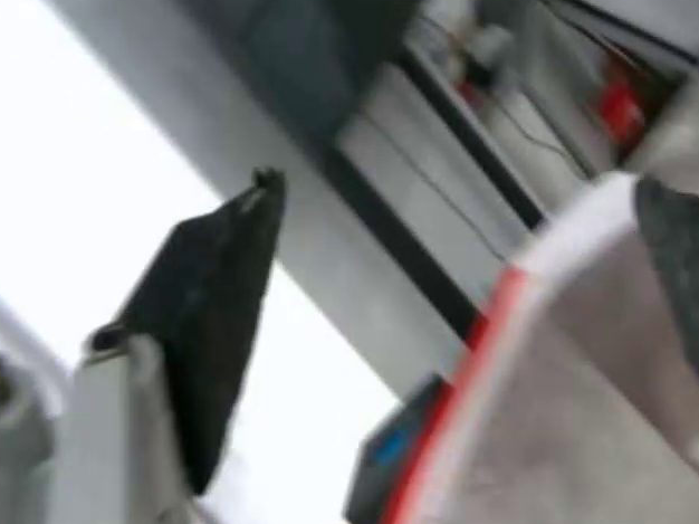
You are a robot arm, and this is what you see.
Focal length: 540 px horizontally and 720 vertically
Which of the spot at (259, 508) and the spot at (688, 26) is at the greater distance from the camera?
[A] the spot at (259, 508)
[B] the spot at (688, 26)
B
camera to the spot at (383, 268) distance pls
[A] 1.071 m
[B] 0.683 m
[C] 1.681 m
[D] 2.637 m
A
How far is the spot at (249, 136) from me, looking through this camera?
[A] 1.600 m
[B] 0.611 m
[C] 0.989 m
[D] 0.378 m
C
Are the camera and the spot at (76, 110) separated by more than 2 m?
[A] No
[B] Yes
A
Range to the spot at (109, 225)?
[A] 1.028 m
[B] 2.246 m
A
Estimate how far from the lens the spot at (198, 50) is.
[A] 0.513 m
[B] 0.995 m
B
